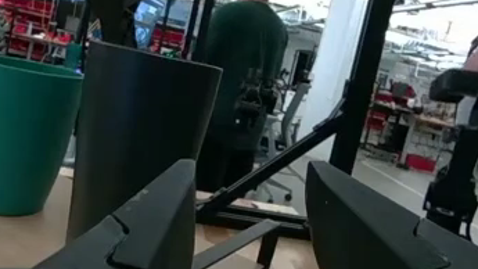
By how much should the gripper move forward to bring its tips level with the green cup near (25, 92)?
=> Around 7.0 in to go.
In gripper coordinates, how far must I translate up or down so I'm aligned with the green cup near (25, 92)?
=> It's 1.4 in down.
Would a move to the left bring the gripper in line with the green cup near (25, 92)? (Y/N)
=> Y.
